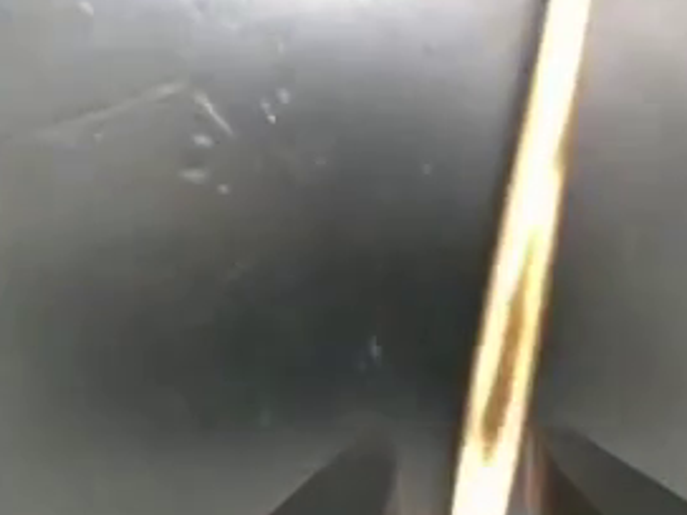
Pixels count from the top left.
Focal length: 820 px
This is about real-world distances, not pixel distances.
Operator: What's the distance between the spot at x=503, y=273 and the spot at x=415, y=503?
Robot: 3.9 centimeters.
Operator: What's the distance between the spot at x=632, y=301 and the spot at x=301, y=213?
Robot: 5.2 centimeters.
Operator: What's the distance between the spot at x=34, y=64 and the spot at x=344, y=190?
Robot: 4.6 centimeters.
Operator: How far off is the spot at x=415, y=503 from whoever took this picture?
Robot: 12.7 centimeters.
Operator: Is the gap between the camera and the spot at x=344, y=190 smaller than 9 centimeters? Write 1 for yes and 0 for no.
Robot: 0
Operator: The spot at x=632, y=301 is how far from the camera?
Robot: 12.3 centimeters.
